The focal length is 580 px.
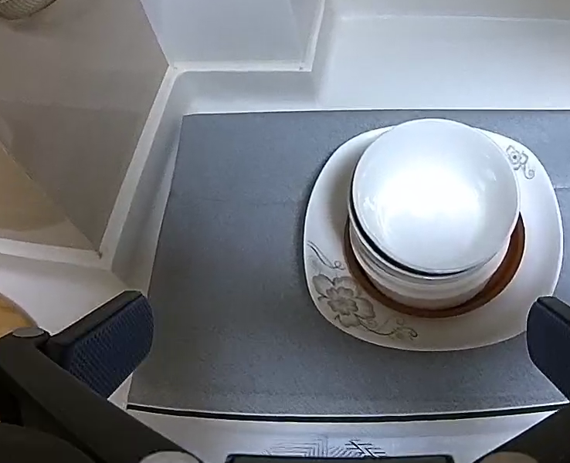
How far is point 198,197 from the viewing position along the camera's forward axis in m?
0.55

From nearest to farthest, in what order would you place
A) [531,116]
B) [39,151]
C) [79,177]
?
[39,151]
[79,177]
[531,116]

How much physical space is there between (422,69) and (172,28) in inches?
10.40

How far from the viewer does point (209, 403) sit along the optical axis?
0.47 metres

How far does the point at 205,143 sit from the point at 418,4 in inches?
11.41

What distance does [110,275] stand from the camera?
0.51 metres

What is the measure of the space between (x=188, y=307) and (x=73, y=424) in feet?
1.44

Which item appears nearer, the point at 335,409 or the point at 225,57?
the point at 335,409

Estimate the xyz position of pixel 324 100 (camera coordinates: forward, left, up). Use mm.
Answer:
(595, -40, 135)

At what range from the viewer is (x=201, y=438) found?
1.474 feet

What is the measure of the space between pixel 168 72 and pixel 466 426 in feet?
1.44

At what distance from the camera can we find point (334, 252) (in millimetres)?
488

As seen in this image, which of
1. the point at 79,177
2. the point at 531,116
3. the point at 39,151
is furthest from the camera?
the point at 531,116

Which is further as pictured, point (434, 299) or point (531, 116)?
point (531, 116)

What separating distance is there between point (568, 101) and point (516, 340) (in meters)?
0.27

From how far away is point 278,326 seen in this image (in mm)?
485

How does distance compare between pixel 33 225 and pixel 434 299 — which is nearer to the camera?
pixel 434 299

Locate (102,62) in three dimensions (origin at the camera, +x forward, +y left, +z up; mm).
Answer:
(465, 158, 139)

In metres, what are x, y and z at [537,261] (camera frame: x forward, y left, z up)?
(0.439, -0.202, -0.027)

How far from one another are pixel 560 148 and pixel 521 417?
0.845 ft

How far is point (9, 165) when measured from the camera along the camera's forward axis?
1.263 feet

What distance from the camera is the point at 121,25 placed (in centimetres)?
48.7

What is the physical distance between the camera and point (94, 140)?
1.555 ft
